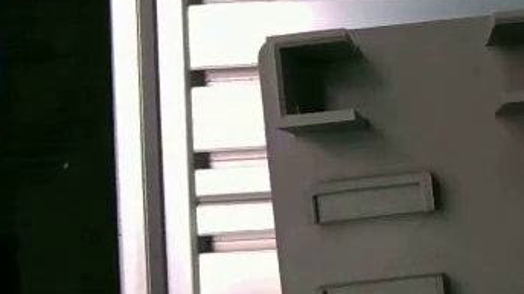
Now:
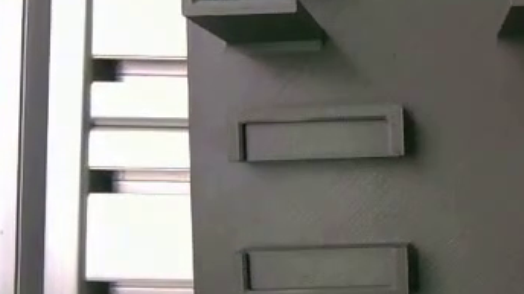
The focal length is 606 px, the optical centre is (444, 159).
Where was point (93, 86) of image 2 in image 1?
[196, 173]
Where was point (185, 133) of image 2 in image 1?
[268, 203]
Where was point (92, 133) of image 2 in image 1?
[198, 208]
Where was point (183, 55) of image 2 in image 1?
[262, 145]
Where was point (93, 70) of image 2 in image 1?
[194, 162]
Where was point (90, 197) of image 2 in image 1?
[200, 257]
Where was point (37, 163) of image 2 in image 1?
[158, 235]
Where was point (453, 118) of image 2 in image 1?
[467, 177]
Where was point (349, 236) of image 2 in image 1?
[397, 271]
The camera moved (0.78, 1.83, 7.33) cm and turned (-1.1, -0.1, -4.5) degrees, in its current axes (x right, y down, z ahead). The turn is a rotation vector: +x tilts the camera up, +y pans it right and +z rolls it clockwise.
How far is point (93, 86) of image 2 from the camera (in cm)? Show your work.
Same point in image 1: (196, 173)
Lens distortion: small
With the camera's turn undone = (196, 173) rotated by (1.1, 0.1, 4.5) degrees = (197, 142)
Disparity in x = 197 - 93 = 104 px
Pixels from centre = 197 - 444 = -247 px
Depth = (focal length * move right - pixels from centre * move ahead) / disparity = (606 * 0.78 - (-247) * 7.33) / 104 = (472.68 - (-1810.51)) / 104 = 2283.19 / 104 = 22.0 cm
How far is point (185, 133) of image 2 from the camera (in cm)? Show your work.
Same point in image 1: (268, 203)
Lens distortion: small
With the camera's turn undone = (268, 203) rotated by (1.1, 0.1, 4.5) degrees = (267, 177)
Disparity in x = 267 - 185 = 82 px
Pixels from centre = 267 - 444 = -177 px
Depth = (focal length * move right - pixels from centre * move ahead) / disparity = (606 * 0.78 - (-177) * 7.33) / 82 = (472.68 - (-1297.41)) / 82 = 1770.09 / 82 = 21.6 cm
